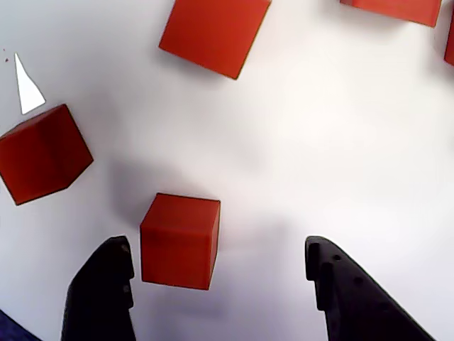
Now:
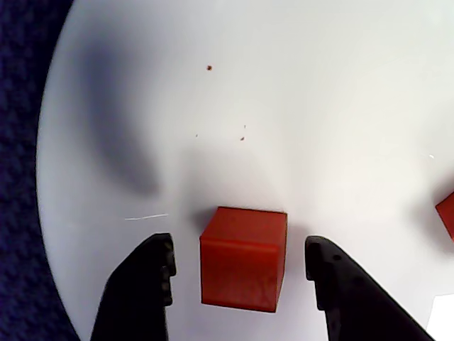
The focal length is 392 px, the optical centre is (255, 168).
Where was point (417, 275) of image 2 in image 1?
[250, 100]
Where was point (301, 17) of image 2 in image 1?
out of view
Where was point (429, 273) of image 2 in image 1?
[262, 93]
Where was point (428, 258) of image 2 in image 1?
[249, 78]
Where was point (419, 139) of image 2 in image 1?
out of view
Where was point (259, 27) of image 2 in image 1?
out of view
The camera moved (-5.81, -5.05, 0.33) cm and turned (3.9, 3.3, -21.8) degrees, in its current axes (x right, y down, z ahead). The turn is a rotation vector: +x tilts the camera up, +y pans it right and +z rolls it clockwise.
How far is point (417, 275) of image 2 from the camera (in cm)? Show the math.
In image 1: (250, 100)
Lens distortion: too large to triangulate
Depth by eye: about 11.9 cm
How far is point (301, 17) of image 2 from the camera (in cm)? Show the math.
In image 1: out of view, so can't triangulate
Depth by eye: about 10.4 cm
